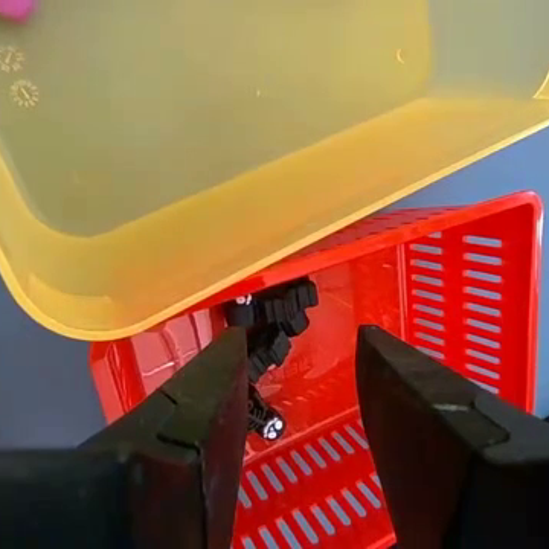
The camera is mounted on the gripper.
### depth from camera for the yellow tray seen at (168, 134)
Give it in metres.
0.161

### how far sideways is the yellow tray seen at (168, 134) from the tool tip
Give it in metres. Use signs: + is right.
-0.039

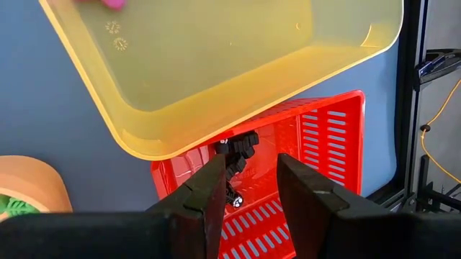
### depth from camera for the yellow tray seen at (188, 64)
Give it in metres.
0.161

### how far sideways is the yellow tray seen at (188, 64) from the tool tip
Give it in metres. Count right as positive.
-0.039

